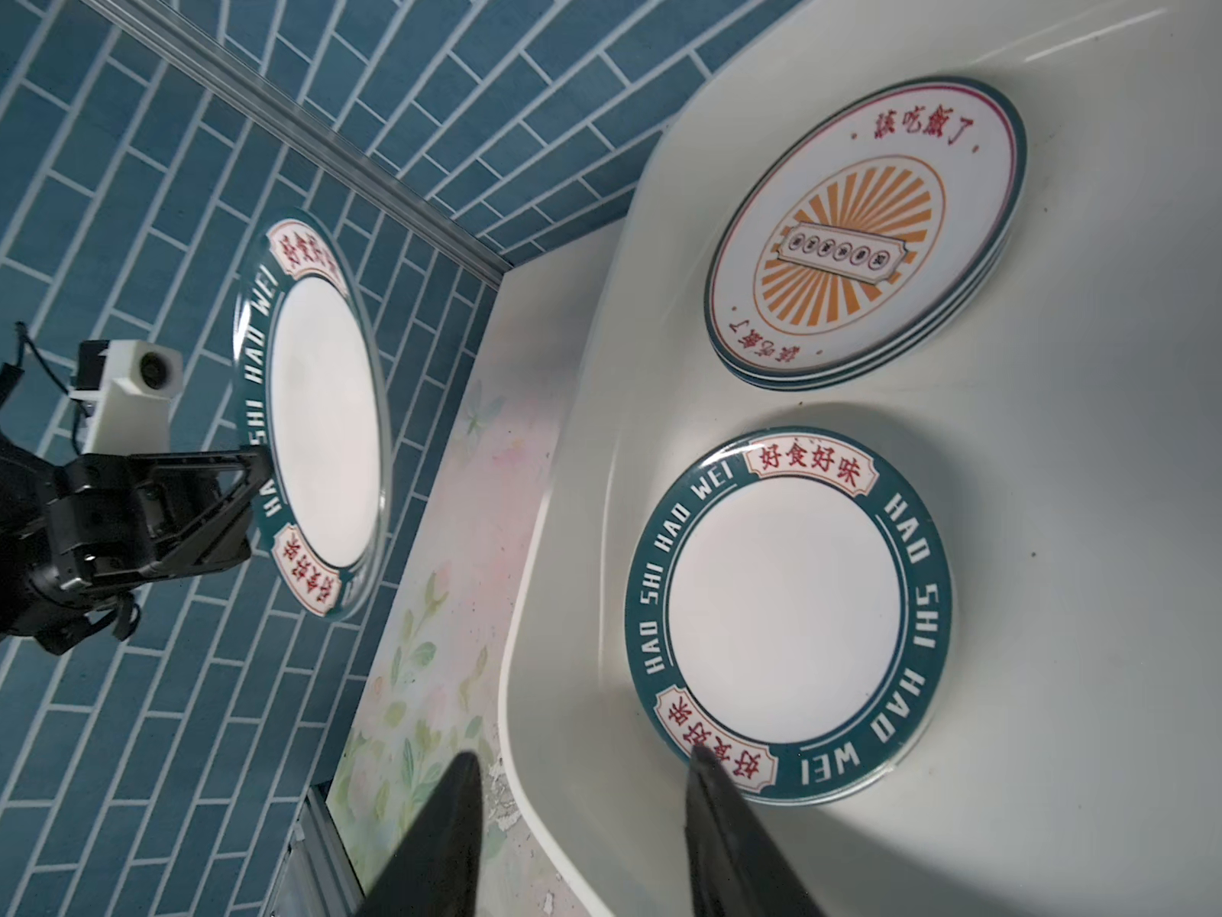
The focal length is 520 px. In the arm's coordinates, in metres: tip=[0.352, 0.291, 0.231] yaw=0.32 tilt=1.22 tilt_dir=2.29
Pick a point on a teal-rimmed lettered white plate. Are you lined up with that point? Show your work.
Teal-rimmed lettered white plate: pixel (788, 606)
Where the gripper would land if it went straight down: (934, 807)
Error right in the picture ≈ -0.035 m
Error up in the picture ≈ 0.088 m
Picture right, in the arm's axes = (cos(yaw), sin(yaw)) = (cos(0.32), sin(0.32)) = (0.949, 0.315)
Picture up, in the arm's axes = (-sin(yaw), cos(yaw)) = (-0.315, 0.949)
Move = error right × picture right + error up × picture up = -0.035 × (0.949, 0.315) + 0.088 × (-0.315, 0.949) = (-0.061, 0.072) m
Target = tip + move = (0.352, 0.291) + (-0.061, 0.072) = (0.291, 0.363) m
Distance to move = √((-0.061)² + 0.072²) = 0.094 m
Lined up (within 0.02 m)? 0.094 ≥ 0.02, so no
